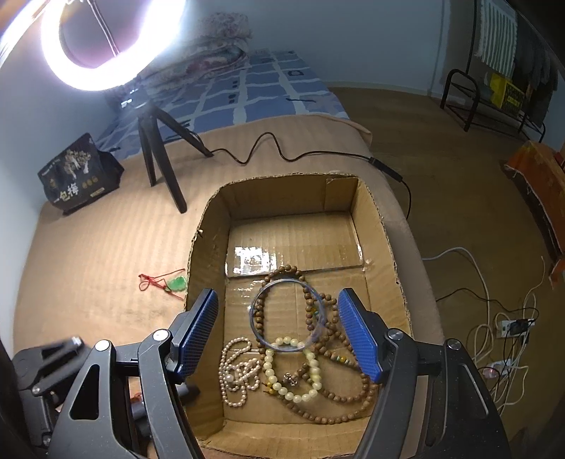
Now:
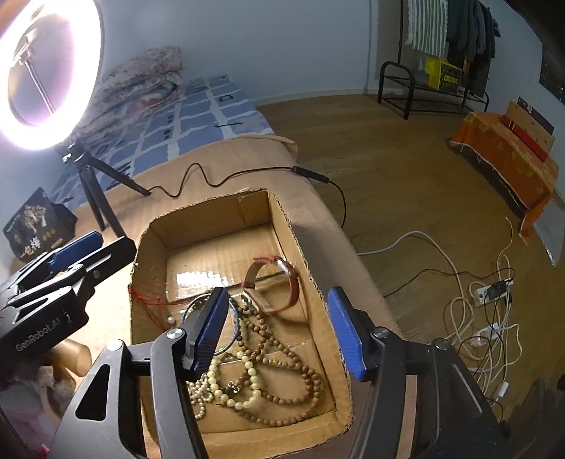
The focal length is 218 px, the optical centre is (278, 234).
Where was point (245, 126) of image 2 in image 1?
[319, 105]
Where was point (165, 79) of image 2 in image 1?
[231, 44]
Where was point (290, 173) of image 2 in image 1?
[367, 164]
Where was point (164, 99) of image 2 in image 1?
[229, 64]
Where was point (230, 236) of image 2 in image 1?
[305, 217]
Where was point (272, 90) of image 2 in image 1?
[337, 74]
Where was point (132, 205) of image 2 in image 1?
[191, 164]
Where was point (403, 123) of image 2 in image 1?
[462, 134]
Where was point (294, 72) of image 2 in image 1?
[361, 60]
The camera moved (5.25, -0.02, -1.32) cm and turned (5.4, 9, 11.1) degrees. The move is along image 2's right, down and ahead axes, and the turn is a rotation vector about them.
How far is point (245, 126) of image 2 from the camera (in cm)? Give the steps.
Match in image 1: (319, 105)
Lens distortion: too large to triangulate
Depth by eye: about 51.8 cm
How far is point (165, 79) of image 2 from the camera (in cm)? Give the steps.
Match in image 1: (231, 44)
Lens distortion: too large to triangulate
Depth by eye: about 67.9 cm
